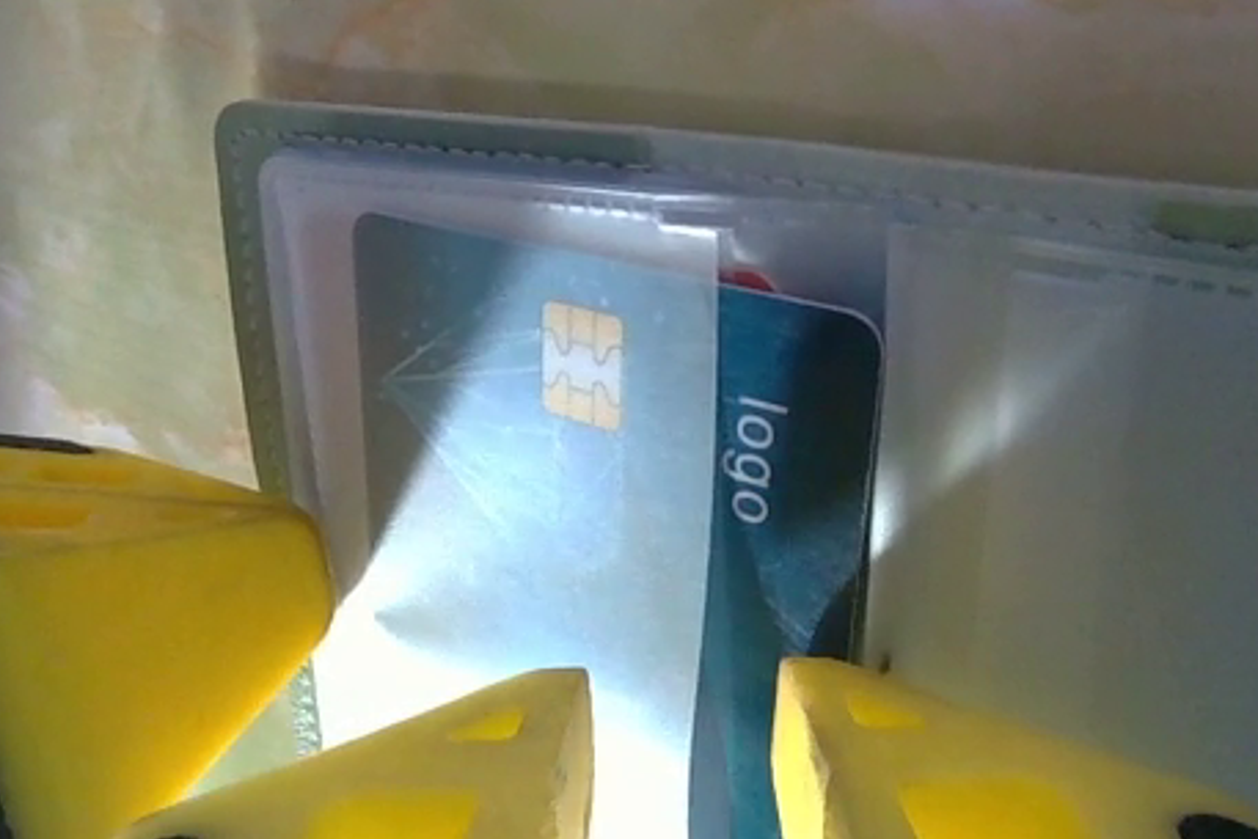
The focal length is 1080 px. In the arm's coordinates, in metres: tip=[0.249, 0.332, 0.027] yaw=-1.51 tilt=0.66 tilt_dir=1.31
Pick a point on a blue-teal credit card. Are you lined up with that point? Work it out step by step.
Blue-teal credit card: at (785, 460)
Spot straight below the gripper: (727, 681)
Error right in the picture ≈ 0.006 m
Error up in the picture ≈ 0.024 m
Picture right, in the arm's axes = (cos(yaw), sin(yaw)) = (cos(-1.51), sin(-1.51)) = (0.061, -0.998)
Picture up, in the arm's axes = (-sin(yaw), cos(yaw)) = (0.998, 0.061)
Move = error right × picture right + error up × picture up = 0.006 × (0.061, -0.998) + 0.024 × (0.998, 0.061) = (0.024, -0.005) m
New position = tip + move = (0.249, 0.332) + (0.024, -0.005) = (0.273, 0.327) m
Distance to move = √(0.024² + (-0.005)²) = 0.025 m
Lined up (within 0.02 m)? 0.025 ≥ 0.02, so no
